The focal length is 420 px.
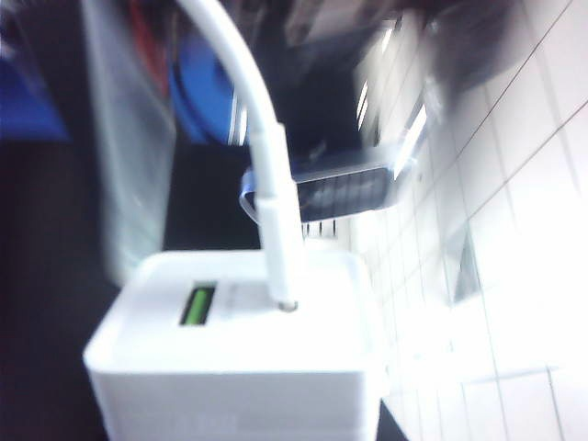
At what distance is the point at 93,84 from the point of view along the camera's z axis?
0.355 ft

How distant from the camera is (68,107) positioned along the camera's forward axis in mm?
107

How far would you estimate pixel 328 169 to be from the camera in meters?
0.186

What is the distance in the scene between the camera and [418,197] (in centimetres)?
232.1
